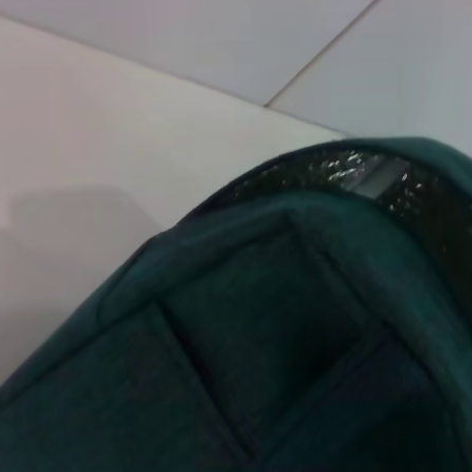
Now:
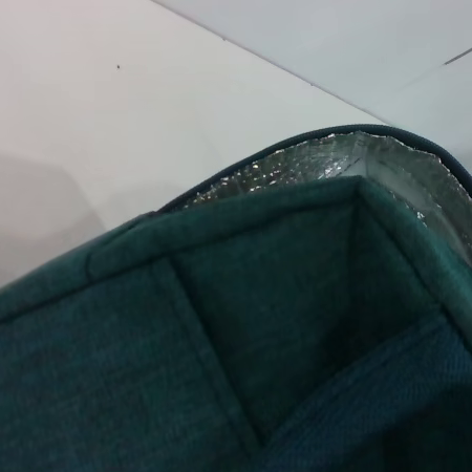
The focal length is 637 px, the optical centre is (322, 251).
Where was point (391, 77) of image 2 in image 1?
out of view
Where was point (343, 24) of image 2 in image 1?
out of view
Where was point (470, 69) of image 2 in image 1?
out of view
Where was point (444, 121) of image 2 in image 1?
out of view
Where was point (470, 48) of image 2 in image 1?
out of view
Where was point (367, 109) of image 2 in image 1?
out of view
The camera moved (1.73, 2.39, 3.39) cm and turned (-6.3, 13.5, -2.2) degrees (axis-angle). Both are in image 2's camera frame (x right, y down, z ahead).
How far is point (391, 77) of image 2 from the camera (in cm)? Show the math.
In image 1: out of view, so can't triangulate
Depth by eye ≈ 64.7 cm
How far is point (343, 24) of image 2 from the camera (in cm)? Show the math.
In image 1: out of view, so can't triangulate
Depth by eye ≈ 53.4 cm
